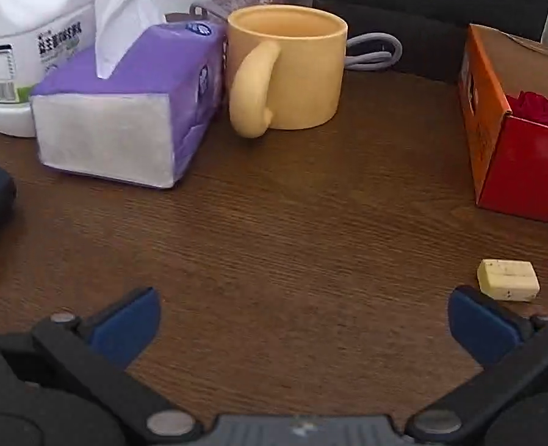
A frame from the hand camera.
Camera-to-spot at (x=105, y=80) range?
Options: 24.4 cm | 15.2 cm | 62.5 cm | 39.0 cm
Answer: 24.4 cm
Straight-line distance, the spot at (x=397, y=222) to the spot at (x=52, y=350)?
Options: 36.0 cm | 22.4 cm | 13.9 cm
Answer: 22.4 cm
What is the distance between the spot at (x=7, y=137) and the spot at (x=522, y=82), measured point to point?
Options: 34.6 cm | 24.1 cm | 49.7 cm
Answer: 49.7 cm
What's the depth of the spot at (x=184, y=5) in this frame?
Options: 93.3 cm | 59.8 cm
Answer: 59.8 cm
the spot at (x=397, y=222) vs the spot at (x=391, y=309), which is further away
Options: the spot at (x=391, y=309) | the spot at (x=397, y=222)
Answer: the spot at (x=397, y=222)
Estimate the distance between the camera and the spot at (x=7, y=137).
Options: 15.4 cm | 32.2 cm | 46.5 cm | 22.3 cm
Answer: 32.2 cm
